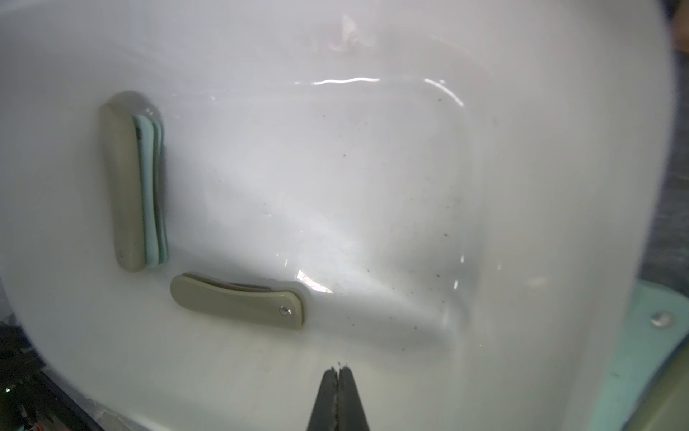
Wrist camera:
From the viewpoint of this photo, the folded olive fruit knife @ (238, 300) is 152 mm away.
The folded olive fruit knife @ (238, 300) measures 24 mm across.
